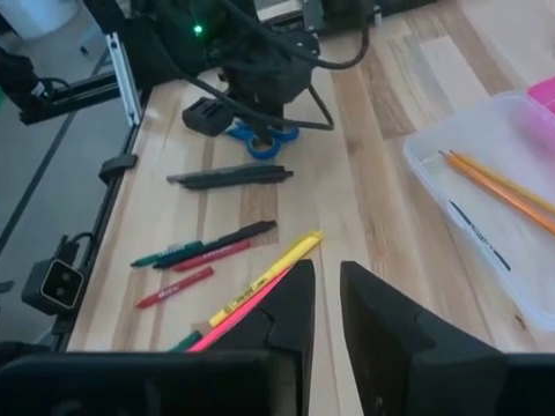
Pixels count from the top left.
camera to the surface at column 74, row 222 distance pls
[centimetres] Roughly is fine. Roughly 198cm.
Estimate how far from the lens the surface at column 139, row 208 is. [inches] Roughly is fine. 20in from the camera.
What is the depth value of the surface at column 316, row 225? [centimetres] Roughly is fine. The camera is 39cm from the surface at column 316, row 225.
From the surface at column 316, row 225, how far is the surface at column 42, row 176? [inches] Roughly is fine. Approximately 98in.
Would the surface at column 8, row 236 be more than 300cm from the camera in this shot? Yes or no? no
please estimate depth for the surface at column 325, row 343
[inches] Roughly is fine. Somewhere near 12in.
